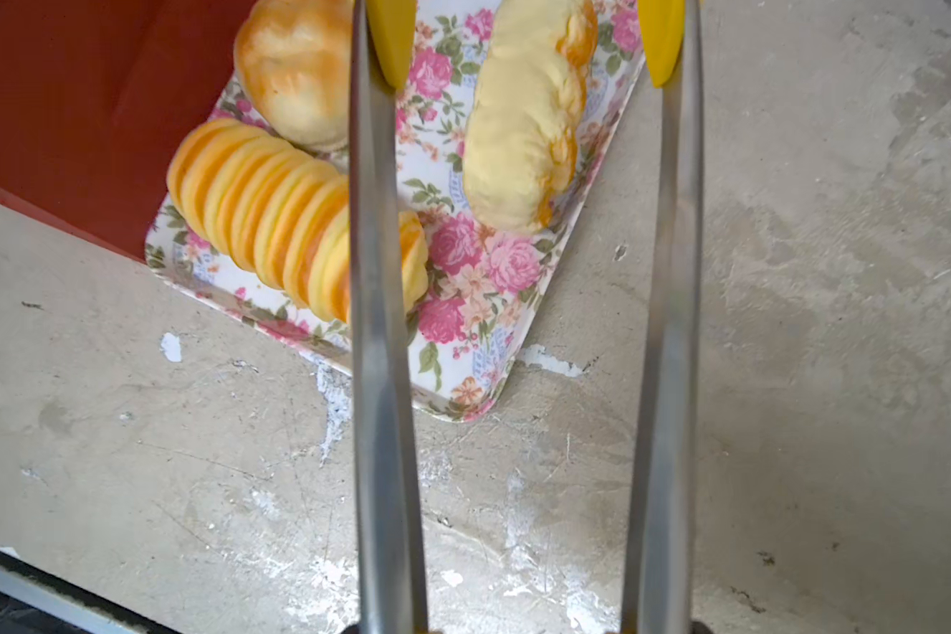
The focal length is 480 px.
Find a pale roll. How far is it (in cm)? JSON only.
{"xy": [524, 110], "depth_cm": 21.4}
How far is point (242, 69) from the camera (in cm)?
24.9
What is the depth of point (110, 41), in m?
0.220
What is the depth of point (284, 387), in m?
0.264
